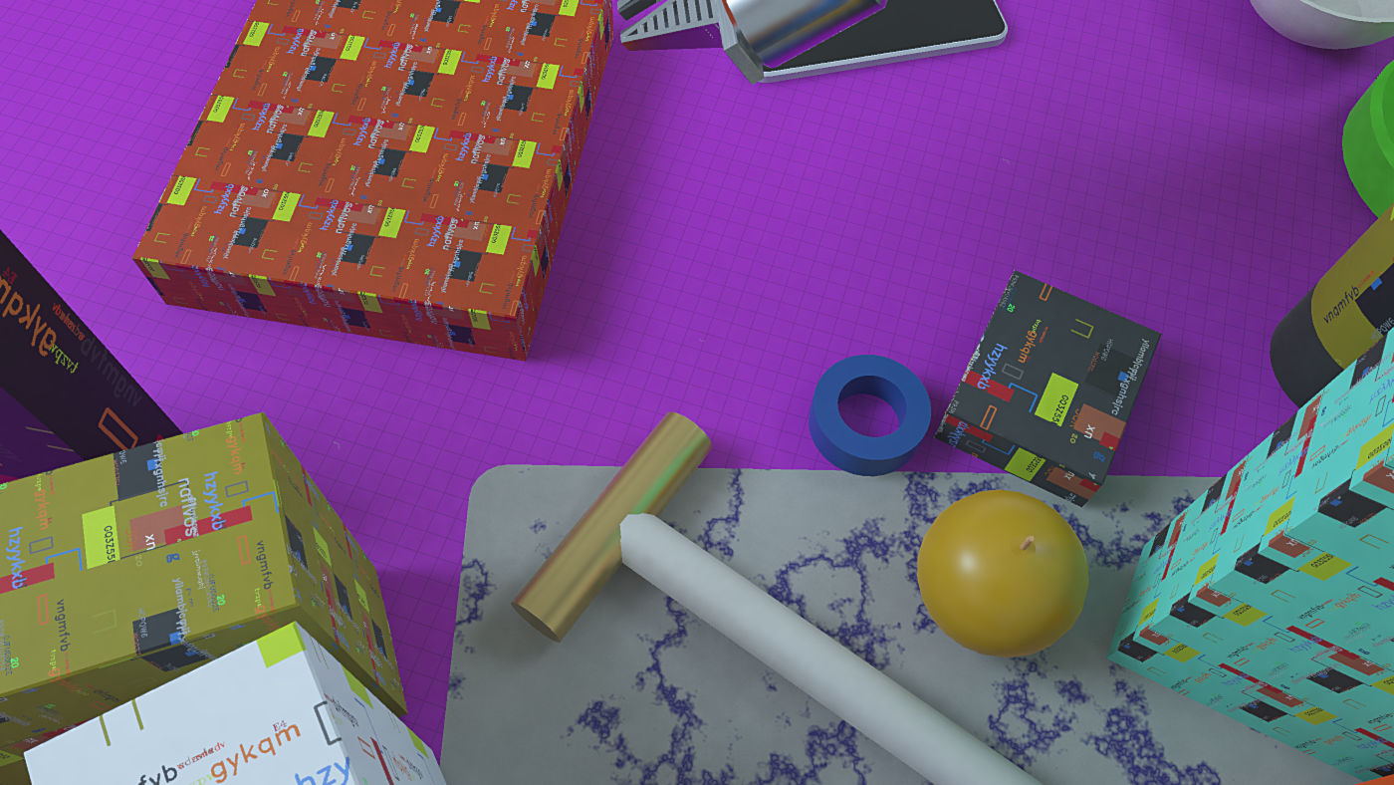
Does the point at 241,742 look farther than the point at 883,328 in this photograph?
No

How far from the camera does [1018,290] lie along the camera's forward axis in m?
0.530

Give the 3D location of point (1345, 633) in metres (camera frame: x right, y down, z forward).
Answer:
(0.217, 0.081, 0.371)

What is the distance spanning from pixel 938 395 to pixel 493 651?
0.239 metres

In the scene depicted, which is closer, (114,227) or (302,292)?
(302,292)

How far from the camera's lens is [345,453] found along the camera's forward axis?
20.20 inches

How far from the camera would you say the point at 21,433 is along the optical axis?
0.403 meters

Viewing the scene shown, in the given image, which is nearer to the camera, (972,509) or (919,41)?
(972,509)

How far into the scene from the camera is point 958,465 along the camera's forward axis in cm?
51.9

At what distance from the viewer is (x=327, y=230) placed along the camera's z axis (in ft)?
1.706

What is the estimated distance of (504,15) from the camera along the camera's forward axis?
1.924 ft

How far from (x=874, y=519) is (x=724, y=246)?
16.4cm

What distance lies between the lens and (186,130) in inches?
23.54

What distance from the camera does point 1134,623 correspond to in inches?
18.10

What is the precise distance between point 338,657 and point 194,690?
9.8cm

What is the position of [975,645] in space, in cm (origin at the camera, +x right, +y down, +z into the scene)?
(11.2, 10.2, 44.6)

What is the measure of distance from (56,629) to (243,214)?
0.849 ft
